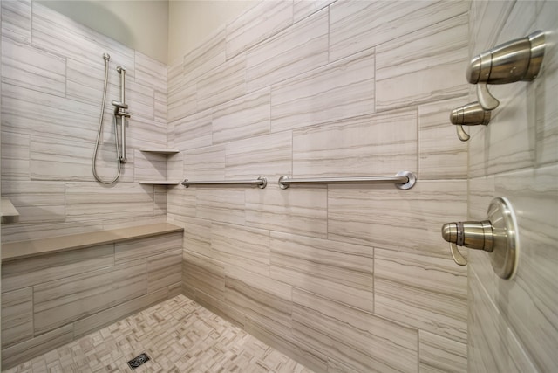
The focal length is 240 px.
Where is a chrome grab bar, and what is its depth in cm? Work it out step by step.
Pixel: (398, 180)
Endpoints: (277, 182), (415, 180)
Size in pixels = sqrt((415 - 277)^2 + (182 - 180)^2) = 138 px
Actual size: about 55.2 cm
Depth = focal length * actual size / size in pixels = 240 * 55.2 / 138 = 96.0 cm
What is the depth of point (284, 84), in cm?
130.5
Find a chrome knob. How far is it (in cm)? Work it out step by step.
Pixel: (488, 238)
Endpoints: (442, 231), (518, 242)
Size in pixels = sqrt((518 - 442)^2 + (242 - 231)^2) = 77 px
Actual size: about 15.7 cm
Depth = focal length * actual size / size in pixels = 240 * 15.7 / 77 = 48.9 cm
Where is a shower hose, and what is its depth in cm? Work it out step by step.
Pixel: (100, 130)
Endpoints: (105, 53), (107, 183)
Size in pixels = sqrt((107 - 105)^2 + (183 - 53)^2) = 130 px
Actual size: about 94.3 cm
Depth = focal length * actual size / size in pixels = 240 * 94.3 / 130 = 174.1 cm
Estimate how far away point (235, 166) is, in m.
1.53
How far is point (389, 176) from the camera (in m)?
0.98
